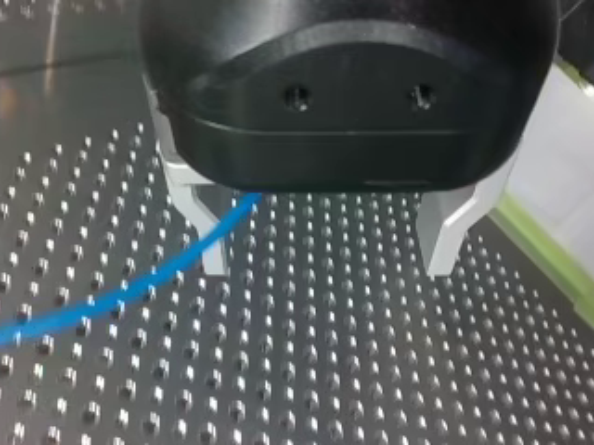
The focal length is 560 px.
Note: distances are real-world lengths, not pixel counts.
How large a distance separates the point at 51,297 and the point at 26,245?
0.111ft

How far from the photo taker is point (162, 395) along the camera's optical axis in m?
0.277

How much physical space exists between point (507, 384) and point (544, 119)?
40.3cm

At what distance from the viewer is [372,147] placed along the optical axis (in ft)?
0.289

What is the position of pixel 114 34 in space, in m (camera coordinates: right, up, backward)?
(-0.141, 0.145, -0.436)

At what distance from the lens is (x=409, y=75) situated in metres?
0.078

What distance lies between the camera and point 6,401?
0.246 m

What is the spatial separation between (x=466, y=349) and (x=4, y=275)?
0.950 ft

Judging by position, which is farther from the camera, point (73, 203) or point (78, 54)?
point (78, 54)

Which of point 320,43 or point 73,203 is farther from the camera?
point 73,203

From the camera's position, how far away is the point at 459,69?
7.7cm

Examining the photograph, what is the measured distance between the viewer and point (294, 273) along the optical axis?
0.364 metres

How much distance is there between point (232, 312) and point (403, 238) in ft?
0.539

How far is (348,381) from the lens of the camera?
32.9 centimetres

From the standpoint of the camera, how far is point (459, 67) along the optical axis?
0.077 meters

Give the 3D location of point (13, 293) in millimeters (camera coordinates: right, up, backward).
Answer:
(-141, -36, -278)

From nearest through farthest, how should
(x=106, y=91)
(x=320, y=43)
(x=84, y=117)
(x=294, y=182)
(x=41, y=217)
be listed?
(x=320, y=43) → (x=294, y=182) → (x=41, y=217) → (x=84, y=117) → (x=106, y=91)

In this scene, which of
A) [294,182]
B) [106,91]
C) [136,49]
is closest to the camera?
[294,182]

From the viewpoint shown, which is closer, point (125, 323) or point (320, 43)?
point (320, 43)

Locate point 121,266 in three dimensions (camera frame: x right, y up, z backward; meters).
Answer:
(-0.098, -0.024, -0.313)

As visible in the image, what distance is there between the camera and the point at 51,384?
0.258 meters

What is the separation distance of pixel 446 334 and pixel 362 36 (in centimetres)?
34.2

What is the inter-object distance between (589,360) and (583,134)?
1.178 ft
